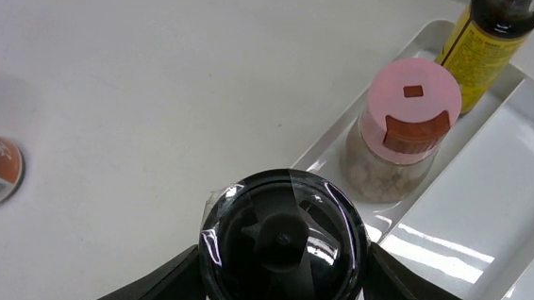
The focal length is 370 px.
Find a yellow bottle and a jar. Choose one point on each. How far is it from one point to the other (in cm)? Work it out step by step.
Yellow bottle: pixel (503, 11), depth ~ 18.4 cm
Jar: pixel (394, 139), depth ~ 18.5 cm
Gap in the image plane ~ 8.4 cm
Depth gap = 18.5 - 18.4 = 0.1 cm
Straight-line distance = sqrt(gap in the image plane**2 + depth gap**2) = sqrt(8.4**2 + 0.1**2) = 8.4 cm
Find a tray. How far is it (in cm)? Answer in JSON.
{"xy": [499, 226], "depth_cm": 27.4}
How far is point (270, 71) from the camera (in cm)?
31.3
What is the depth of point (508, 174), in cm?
28.2
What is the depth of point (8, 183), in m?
0.292
